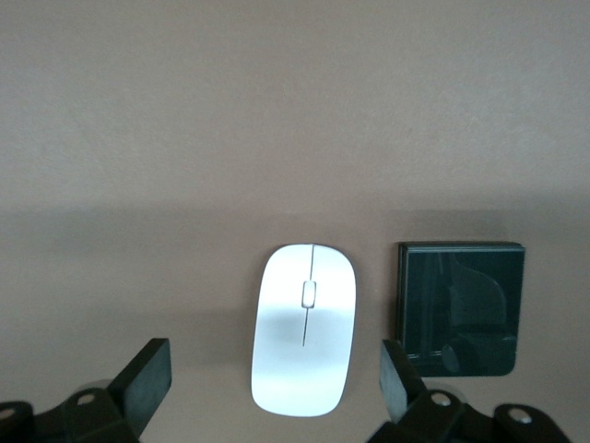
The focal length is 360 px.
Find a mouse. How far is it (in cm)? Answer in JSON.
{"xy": [308, 286], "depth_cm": 20.1}
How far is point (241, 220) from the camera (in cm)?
21.8
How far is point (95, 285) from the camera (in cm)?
22.3
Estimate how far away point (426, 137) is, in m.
0.212
